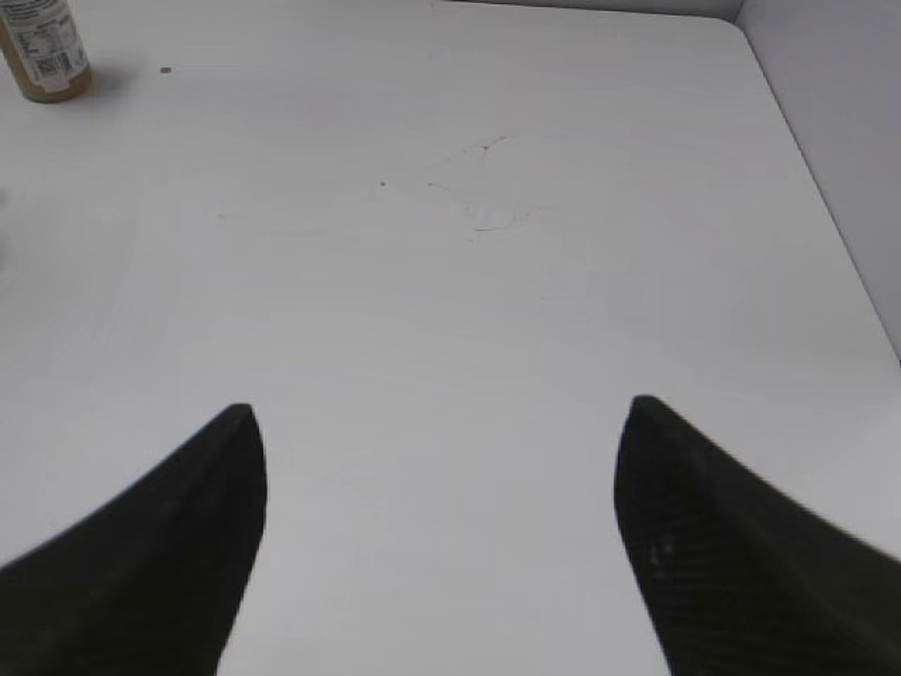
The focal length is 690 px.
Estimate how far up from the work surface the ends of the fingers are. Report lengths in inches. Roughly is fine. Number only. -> 8
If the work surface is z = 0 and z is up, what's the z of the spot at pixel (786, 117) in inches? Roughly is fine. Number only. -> 0
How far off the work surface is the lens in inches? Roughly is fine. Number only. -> 12
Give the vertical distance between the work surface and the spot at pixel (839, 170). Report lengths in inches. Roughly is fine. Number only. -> 1
